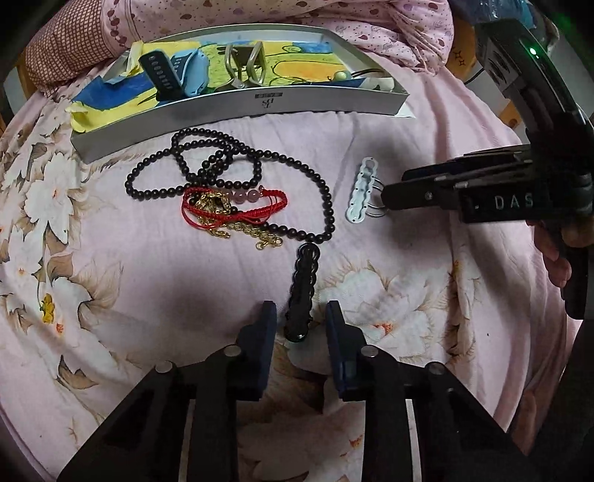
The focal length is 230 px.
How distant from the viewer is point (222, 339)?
106mm

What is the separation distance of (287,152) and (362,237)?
0.278ft

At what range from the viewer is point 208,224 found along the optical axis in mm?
130

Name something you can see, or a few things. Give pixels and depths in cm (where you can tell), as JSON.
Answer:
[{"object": "gold chain", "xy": [244, 231]}, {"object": "rolled pink quilt", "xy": [259, 14]}, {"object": "shallow grey tray", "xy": [237, 108], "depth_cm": 16.0}, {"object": "red cord bracelet", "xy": [237, 202]}, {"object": "black bead necklace", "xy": [222, 163]}]

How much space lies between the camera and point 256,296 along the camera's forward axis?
0.393 feet

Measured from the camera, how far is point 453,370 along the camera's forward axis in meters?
0.11

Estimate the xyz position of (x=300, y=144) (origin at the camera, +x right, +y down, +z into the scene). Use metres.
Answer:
(0.001, -0.084, 0.168)

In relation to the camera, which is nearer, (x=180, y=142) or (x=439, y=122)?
(x=180, y=142)

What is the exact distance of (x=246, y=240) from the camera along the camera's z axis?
132 millimetres

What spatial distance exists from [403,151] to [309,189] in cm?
11.7

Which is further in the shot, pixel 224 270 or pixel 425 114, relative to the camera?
pixel 425 114

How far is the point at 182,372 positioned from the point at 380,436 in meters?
0.07

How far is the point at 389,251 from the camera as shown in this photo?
5.72 inches

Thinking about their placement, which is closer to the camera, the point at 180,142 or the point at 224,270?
the point at 224,270

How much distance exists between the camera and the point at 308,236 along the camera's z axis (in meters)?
0.14

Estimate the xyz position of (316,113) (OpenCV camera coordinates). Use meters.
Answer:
(0.018, -0.130, 0.189)

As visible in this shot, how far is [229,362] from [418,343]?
113 millimetres

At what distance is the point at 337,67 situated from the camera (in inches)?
9.77
